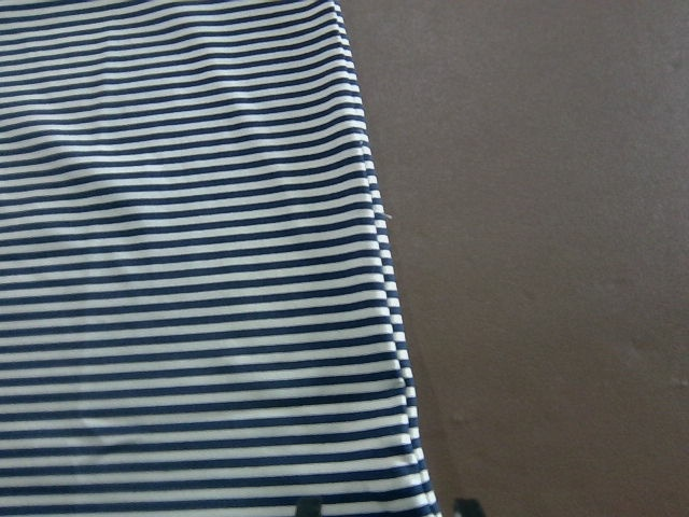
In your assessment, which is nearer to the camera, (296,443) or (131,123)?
(296,443)

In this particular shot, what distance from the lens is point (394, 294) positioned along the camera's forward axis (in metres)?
0.180

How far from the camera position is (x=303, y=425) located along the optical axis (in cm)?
16.8

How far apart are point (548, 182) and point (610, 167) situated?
2.5cm

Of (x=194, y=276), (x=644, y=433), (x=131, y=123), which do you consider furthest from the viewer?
(x=131, y=123)

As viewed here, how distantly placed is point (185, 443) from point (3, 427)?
0.069 meters

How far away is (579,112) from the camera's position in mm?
201

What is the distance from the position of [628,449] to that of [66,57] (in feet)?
0.928

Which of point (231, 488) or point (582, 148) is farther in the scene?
point (582, 148)

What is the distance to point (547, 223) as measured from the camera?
0.616 ft

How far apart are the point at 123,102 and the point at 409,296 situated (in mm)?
154

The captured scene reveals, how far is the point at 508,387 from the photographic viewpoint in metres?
0.170

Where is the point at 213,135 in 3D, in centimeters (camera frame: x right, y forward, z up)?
(-5.6, 21.2, 5.2)

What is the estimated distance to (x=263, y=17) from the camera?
0.755 ft

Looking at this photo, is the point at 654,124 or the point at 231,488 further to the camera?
the point at 654,124

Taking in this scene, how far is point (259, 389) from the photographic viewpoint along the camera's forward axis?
17.4cm

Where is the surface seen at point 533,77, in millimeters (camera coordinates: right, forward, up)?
(79, 209, 75)

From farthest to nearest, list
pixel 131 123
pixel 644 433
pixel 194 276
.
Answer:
1. pixel 131 123
2. pixel 194 276
3. pixel 644 433

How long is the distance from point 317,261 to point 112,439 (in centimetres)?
9.5

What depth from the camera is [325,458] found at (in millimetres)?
164

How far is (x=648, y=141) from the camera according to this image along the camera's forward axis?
194 mm

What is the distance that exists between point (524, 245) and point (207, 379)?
0.414 feet

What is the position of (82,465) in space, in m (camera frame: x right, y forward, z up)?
(-0.091, 0.172, -0.072)
